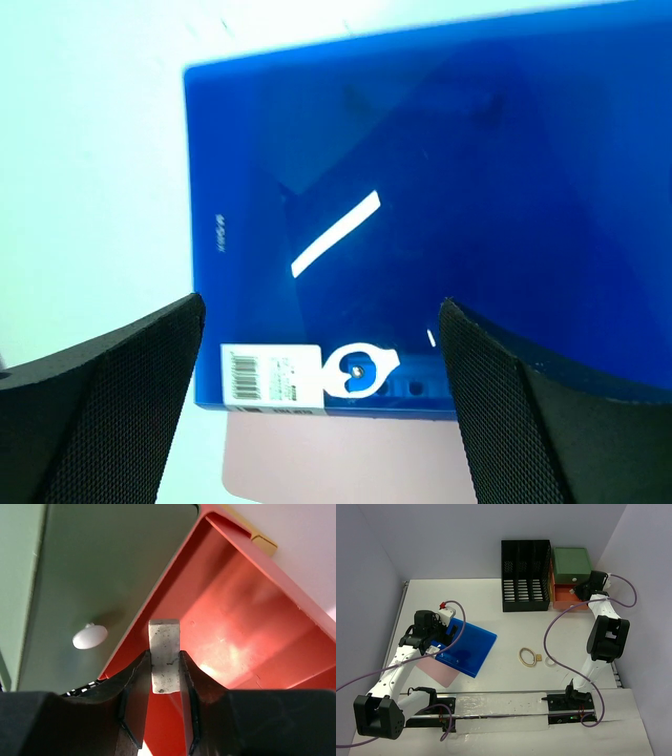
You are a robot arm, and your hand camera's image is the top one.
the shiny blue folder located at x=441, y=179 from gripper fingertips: 14 centimetres.
